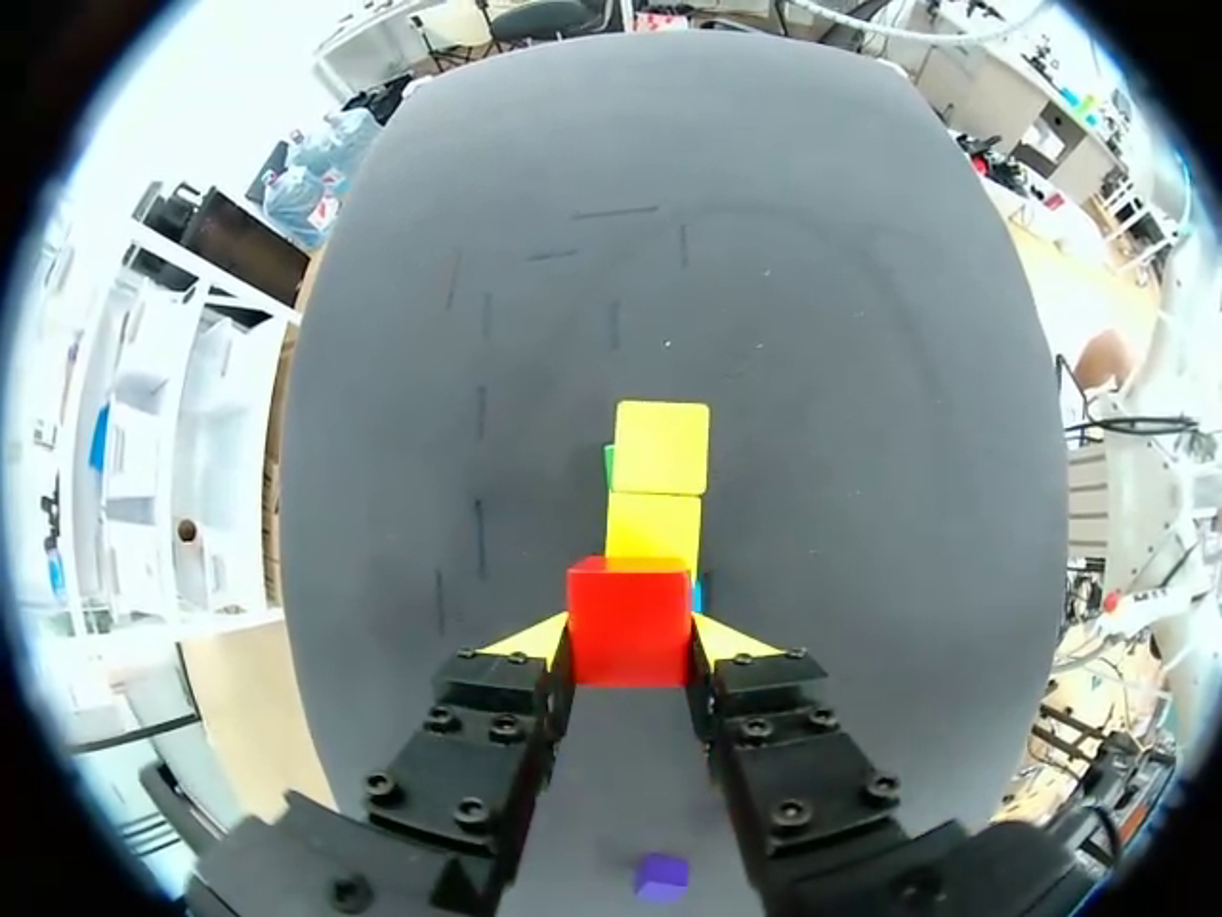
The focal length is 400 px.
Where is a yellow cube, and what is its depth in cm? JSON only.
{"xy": [659, 434], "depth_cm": 13.3}
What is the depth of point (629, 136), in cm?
25.0
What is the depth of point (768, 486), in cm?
21.2
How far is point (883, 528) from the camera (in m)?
0.20
